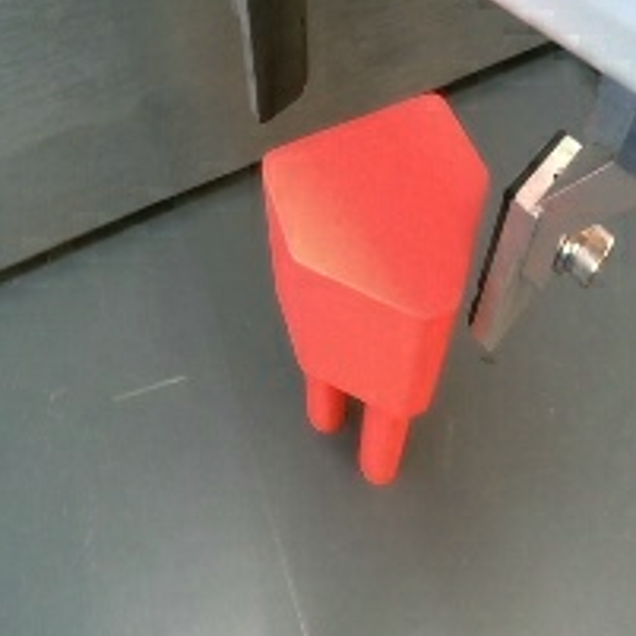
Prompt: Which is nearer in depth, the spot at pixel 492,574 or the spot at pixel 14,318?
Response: the spot at pixel 492,574

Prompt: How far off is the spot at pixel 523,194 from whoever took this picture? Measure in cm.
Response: 10.5 centimeters

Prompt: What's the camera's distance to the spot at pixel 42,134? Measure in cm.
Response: 22.3 centimeters

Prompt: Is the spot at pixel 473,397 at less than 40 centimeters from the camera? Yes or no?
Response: yes

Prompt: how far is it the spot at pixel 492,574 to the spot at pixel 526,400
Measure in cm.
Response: 5.7 centimeters

